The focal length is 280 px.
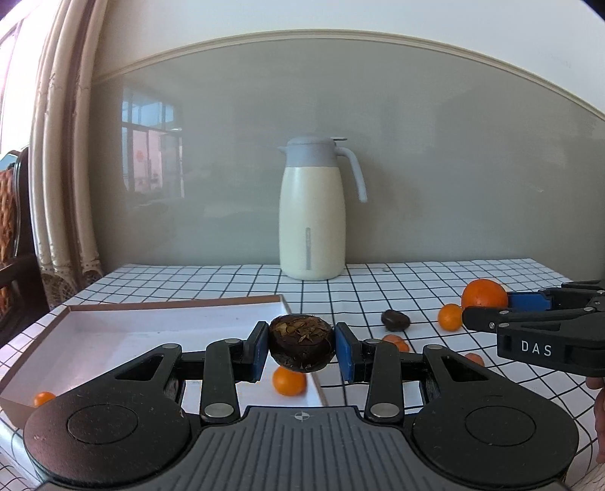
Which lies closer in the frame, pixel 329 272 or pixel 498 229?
pixel 329 272

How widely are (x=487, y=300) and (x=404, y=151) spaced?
0.492 m

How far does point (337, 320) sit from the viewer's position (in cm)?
40.0

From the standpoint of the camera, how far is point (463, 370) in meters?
0.078

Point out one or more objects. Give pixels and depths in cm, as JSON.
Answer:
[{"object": "shallow brown box", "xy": [114, 321], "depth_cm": 32.9}, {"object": "cream jug", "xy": [312, 212], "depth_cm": 50.3}, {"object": "dark brown fruit", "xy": [301, 343], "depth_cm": 13.4}]

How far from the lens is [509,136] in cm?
55.0

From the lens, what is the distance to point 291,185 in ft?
1.659

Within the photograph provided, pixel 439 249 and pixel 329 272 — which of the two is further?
pixel 439 249

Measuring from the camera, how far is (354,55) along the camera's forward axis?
52.0cm

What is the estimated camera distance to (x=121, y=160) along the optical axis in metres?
0.595

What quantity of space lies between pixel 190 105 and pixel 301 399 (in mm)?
646

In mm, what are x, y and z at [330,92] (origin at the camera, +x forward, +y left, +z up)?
(549, -63, 376)

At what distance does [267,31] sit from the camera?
0.505 m

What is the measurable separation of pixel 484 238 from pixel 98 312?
837 millimetres

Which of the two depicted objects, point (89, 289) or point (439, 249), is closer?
point (89, 289)

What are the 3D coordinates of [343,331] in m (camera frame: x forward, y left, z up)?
(0.128, -0.019, -0.033)

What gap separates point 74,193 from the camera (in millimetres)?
529

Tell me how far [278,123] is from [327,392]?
54.2 cm
